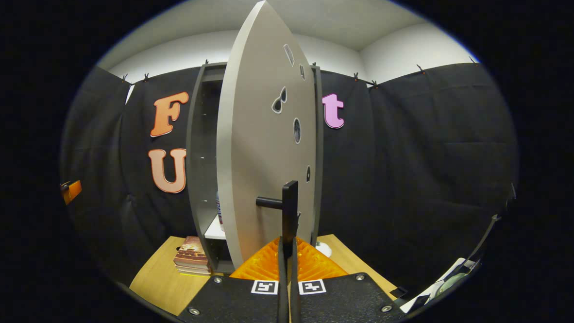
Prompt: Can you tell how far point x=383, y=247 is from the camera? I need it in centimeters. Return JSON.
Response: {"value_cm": 25.7}

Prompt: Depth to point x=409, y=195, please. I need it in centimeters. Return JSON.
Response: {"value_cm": 23.1}

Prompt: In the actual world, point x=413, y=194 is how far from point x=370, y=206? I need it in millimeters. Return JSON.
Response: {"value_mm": 112}

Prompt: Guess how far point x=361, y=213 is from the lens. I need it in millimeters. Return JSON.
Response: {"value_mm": 308}

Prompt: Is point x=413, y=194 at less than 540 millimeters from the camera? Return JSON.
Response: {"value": true}

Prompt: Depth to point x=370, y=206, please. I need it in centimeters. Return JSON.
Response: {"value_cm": 31.1}

